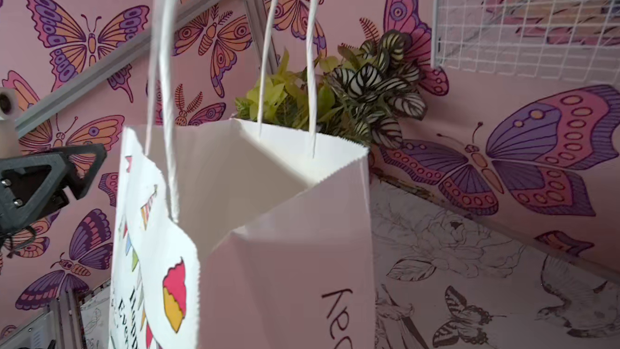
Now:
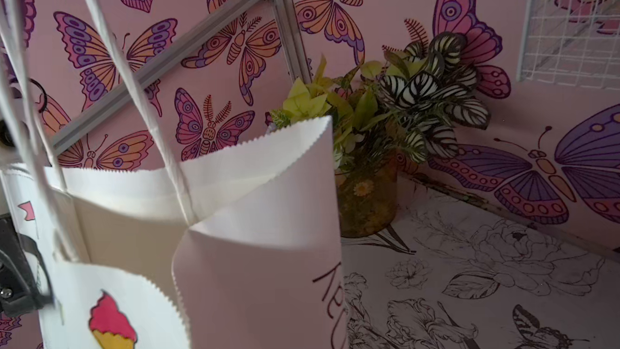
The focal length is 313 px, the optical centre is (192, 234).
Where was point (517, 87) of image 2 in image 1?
[452, 84]
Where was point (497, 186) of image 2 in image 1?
[441, 180]
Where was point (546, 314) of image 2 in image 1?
[473, 294]
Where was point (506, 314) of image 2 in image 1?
[439, 294]
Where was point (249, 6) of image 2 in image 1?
out of view
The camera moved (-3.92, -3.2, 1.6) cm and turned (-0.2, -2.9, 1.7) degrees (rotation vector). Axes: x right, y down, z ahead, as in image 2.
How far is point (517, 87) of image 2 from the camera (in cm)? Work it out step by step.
In image 1: (452, 84)
Lens distortion: small, but non-square pixels can throw off triangulation
Estimated depth ≈ 42.2 cm
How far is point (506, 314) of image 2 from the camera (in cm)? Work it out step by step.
In image 1: (439, 294)
Lens distortion: small
Corrected for the turn = (439, 294) rotated by (0.2, 2.9, -1.7) degrees = (467, 288)
Parallax in x = 467 - 506 = -39 px
Pixels from centre = 467 - 192 = 275 px
Depth = (focal length * move right - pixels from centre * move ahead) / parallax = (313 * (-3.92) - 275 * 1.6) / (-39) = (-1226.96 - 440) / (-39) = -1666.96 / (-39) = 42.7 cm
